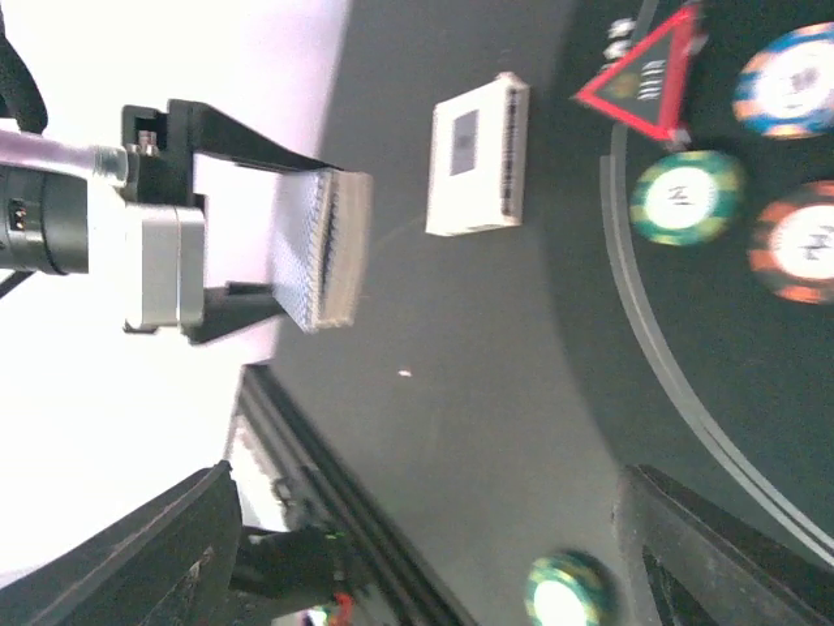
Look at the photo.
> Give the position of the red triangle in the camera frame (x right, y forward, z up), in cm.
(11.5, 23.4, 8.9)
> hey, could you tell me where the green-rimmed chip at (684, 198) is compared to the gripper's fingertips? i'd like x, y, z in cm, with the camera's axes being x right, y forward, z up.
(11.4, 12.0, 8.3)
